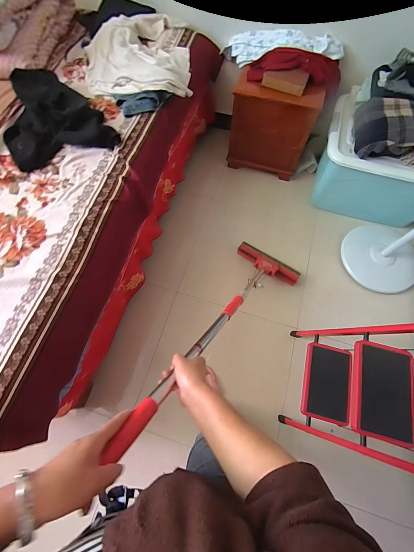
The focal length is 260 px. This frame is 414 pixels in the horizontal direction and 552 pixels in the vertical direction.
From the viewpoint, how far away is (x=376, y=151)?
1.07m

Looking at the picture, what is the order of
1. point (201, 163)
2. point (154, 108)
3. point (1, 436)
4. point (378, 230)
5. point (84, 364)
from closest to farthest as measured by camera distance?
point (1, 436) → point (84, 364) → point (154, 108) → point (378, 230) → point (201, 163)

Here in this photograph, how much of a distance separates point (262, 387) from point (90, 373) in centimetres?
71.2

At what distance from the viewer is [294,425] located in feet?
3.16

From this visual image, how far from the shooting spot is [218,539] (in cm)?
19.3

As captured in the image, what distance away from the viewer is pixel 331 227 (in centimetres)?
138.6

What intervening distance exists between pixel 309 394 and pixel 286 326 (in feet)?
1.06

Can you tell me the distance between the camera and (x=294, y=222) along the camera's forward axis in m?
1.47

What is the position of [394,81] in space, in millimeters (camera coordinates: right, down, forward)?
(779, -807, 1065)

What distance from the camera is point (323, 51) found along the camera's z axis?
1.13 metres

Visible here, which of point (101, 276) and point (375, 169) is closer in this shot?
point (101, 276)

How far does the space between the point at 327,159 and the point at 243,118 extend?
0.46 metres

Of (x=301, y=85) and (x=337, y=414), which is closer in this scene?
(x=337, y=414)

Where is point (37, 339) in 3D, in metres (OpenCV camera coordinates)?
(-0.455, 0.169, 0.689)

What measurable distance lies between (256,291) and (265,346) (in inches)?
10.34

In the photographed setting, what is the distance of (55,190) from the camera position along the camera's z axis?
34.20 inches

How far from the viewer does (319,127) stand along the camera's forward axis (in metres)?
1.38

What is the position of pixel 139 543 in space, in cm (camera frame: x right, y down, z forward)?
(-5.4, 21.6, 20.7)

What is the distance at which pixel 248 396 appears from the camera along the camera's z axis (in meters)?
1.11

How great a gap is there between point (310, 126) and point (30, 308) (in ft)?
4.42

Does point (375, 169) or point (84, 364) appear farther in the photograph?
point (375, 169)

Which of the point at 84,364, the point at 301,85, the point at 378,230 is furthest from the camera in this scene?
the point at 378,230

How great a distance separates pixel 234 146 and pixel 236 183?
21.1cm
